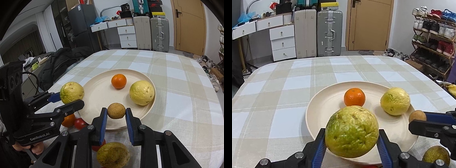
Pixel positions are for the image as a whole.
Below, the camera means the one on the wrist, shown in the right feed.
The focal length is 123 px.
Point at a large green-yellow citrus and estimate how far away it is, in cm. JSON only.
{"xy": [352, 131], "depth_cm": 8.2}
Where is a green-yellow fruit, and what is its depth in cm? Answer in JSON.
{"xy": [436, 155], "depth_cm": 12.3}
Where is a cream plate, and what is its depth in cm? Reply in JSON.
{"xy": [323, 111], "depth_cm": 22.2}
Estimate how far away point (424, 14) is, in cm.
141.8
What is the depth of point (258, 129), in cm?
17.0
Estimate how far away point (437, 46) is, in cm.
133.9
